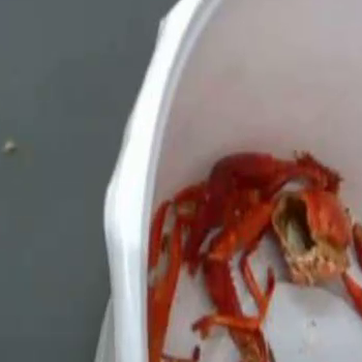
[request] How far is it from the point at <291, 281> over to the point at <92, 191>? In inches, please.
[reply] My estimate is 3.6 inches.
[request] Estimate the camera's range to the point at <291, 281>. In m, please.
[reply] Roughly 0.224 meters from the viewpoint.
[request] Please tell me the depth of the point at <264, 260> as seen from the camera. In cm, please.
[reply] Somewhere near 22.2 centimeters.
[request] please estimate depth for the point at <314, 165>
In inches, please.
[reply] 9.1 inches from the camera.
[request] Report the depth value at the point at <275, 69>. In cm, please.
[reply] Somewhere near 20.0 centimeters.
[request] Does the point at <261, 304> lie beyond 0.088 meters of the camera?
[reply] yes
